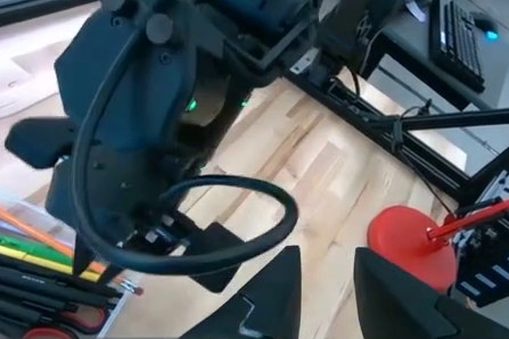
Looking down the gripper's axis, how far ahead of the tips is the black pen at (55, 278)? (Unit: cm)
Approximately 19.8 cm.

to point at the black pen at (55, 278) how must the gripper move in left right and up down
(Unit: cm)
Left by 23.5 cm, down by 13.2 cm.

